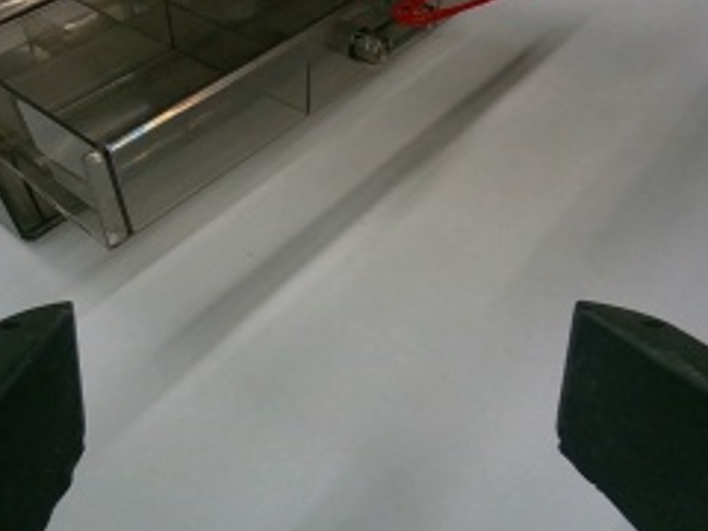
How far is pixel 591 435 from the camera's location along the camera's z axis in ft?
0.28

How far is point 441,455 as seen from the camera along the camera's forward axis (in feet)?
0.55

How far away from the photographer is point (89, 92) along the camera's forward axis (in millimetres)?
207

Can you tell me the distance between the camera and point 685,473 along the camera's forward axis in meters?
0.07

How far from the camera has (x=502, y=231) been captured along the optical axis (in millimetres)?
225

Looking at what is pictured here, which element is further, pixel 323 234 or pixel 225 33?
pixel 225 33

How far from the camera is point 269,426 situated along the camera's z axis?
0.17m

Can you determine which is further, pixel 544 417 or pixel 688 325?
pixel 688 325

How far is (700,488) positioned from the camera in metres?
0.07

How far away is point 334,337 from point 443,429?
0.135 feet

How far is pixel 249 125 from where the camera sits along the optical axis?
18.4 cm

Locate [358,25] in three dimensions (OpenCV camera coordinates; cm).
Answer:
(0.1, -7.4, 20.4)

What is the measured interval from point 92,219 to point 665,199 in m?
0.19

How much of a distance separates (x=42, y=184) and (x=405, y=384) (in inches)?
4.70

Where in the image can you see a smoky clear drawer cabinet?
[87,57]

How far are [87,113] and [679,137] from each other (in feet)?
0.72

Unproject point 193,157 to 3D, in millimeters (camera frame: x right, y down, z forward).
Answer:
(-44, -29, 172)

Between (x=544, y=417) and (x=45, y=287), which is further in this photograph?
(x=45, y=287)
